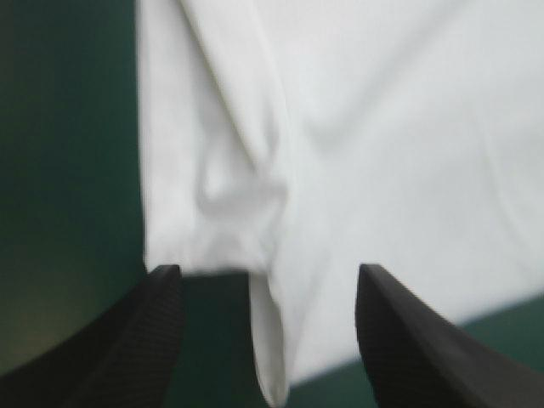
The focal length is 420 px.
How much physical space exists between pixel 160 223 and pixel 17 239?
0.225 ft

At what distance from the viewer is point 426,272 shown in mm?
226

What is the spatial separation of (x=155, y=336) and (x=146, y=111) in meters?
0.148

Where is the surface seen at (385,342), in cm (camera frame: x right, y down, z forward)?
(2.6, 3.6, 9.5)

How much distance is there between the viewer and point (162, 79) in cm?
22.1

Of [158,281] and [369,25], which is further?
[369,25]

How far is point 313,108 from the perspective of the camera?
226 millimetres

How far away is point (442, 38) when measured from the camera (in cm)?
23.9

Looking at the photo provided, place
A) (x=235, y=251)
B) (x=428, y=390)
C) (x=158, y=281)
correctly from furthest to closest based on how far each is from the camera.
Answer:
(x=235, y=251) > (x=158, y=281) > (x=428, y=390)

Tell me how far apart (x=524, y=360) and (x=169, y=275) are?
215 mm

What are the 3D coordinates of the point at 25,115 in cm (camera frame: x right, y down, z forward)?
(-12.0, -3.4, 21.1)

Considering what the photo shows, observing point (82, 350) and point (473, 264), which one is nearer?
point (82, 350)

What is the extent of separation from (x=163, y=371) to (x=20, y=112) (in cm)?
16.7

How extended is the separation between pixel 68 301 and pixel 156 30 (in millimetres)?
143

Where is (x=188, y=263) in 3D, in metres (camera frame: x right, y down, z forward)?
(-0.040, 0.041, 0.212)

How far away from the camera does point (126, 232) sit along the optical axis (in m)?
0.212

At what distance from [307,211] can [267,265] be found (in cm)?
3.5

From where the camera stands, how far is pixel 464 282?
0.746 feet

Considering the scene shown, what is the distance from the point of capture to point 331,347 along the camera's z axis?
0.216m

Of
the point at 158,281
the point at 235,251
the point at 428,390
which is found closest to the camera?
the point at 428,390

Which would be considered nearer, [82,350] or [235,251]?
[82,350]

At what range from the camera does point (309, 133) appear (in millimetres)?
225

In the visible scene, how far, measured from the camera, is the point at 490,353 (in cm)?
7.5
